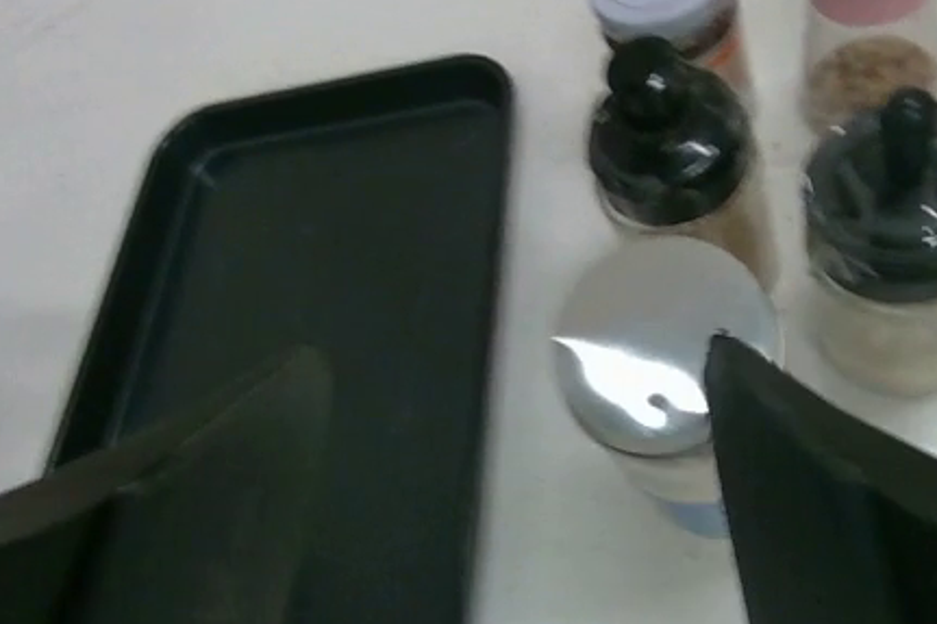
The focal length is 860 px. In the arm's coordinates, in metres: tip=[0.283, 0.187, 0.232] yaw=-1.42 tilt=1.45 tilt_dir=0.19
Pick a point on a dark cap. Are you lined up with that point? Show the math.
Dark cap: pixel (672, 151)
Spot straight below the gripper: (725, 593)
Offset right in the image ≈ 0.017 m, after correcting for the viewing angle (in raw pixels, the point is left of the landing spot)
Offset up in the image ≈ 0.119 m
Image right, in the arm's axes = (cos(yaw), sin(yaw)) = (cos(-1.42), sin(-1.42)) = (0.150, -0.989)
Image up, in the arm's axes = (-sin(yaw), cos(yaw)) = (0.989, 0.150)
Move = offset right * image right + offset up * image up = 0.017 * (0.150, -0.989) + 0.119 * (0.989, 0.150) = (0.120, 0.001) m
New position = tip + move = (0.283, 0.187) + (0.120, 0.001) = (0.403, 0.188) m
Length of the move = sqrt(0.120^2 + 0.001^2) = 0.120 m
Lined up (within 0.02 m)? 0.120 >= 0.02, so no
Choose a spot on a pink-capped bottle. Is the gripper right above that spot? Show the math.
Pink-capped bottle: pixel (875, 31)
Spot straight below the gripper: (725, 593)
Offset right in the image ≈ 0.096 m
Offset up in the image ≈ 0.186 m
Image right, in the arm's axes = (cos(yaw), sin(yaw)) = (cos(-1.42), sin(-1.42)) = (0.150, -0.989)
Image up, in the arm's axes = (-sin(yaw), cos(yaw)) = (0.989, 0.150)
Move = offset right * image right + offset up * image up = 0.096 * (0.150, -0.989) + 0.186 * (0.989, 0.150) = (0.198, -0.067) m
New position = tip + move = (0.283, 0.187) + (0.198, -0.067) = (0.481, 0.120) m
Length of the move = sqrt(0.198^2 + (-0.067)^2) = 0.209 m
Lined up (within 0.02 m)? 0.209 >= 0.02, so no
